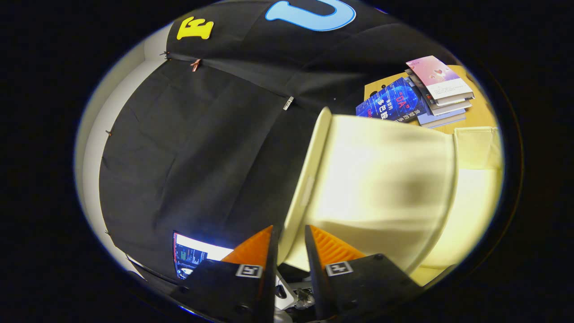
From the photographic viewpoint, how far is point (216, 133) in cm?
63.1

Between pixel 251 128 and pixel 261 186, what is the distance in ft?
1.111

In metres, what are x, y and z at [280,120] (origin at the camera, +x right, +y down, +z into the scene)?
(-0.055, -0.301, 0.779)

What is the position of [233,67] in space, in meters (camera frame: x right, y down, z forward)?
(-0.334, -0.669, 0.618)

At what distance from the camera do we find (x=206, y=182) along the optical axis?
0.608 metres

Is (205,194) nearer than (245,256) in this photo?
No

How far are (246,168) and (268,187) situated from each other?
6.27 inches

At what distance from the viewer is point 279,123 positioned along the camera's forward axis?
2.539 ft

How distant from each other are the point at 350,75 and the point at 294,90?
34.6cm

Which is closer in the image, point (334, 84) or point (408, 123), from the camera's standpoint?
point (408, 123)

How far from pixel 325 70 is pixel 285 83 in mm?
252

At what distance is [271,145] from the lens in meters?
0.755

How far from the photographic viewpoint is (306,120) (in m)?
0.848

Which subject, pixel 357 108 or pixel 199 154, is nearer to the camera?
pixel 357 108

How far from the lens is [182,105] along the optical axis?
1.778ft

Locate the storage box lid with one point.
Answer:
(381,179)

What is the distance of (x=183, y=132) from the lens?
1.823 feet

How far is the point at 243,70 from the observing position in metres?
0.646

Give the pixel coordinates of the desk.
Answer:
(480,114)
